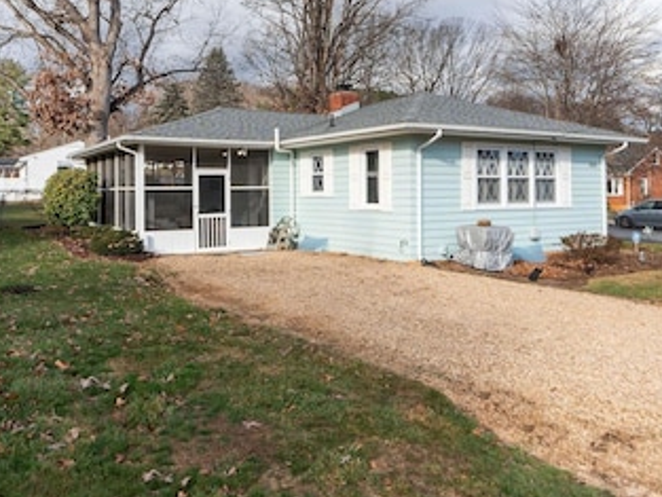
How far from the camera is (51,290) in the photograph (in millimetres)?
8441

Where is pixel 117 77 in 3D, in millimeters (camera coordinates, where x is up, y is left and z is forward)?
(6731, 8382, 23522)

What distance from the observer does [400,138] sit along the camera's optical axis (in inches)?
481

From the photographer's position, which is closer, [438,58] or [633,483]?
[633,483]

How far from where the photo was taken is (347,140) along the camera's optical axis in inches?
524

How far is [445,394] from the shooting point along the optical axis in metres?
5.12

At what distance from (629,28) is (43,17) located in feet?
74.8

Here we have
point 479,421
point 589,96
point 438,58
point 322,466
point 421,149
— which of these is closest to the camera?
point 322,466

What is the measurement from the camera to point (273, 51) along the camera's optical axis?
29.4 m

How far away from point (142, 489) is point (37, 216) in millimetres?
26860

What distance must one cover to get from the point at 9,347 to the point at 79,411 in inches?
71.5

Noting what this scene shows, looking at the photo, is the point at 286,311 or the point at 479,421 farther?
the point at 286,311

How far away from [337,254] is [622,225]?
22963 mm

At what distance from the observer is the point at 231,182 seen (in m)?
14.8

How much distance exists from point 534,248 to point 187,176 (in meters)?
7.94

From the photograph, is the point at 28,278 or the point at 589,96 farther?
the point at 589,96

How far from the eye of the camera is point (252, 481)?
345 cm

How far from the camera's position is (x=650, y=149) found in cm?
4120

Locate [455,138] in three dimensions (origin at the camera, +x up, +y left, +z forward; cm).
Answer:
(225, -251, 1248)

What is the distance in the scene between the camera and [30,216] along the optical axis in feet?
89.5

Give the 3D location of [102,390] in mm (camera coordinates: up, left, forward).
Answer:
(-1029, 1699, 4738)

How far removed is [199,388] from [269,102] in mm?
30115

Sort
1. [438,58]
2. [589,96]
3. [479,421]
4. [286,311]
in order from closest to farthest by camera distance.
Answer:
[479,421], [286,311], [589,96], [438,58]
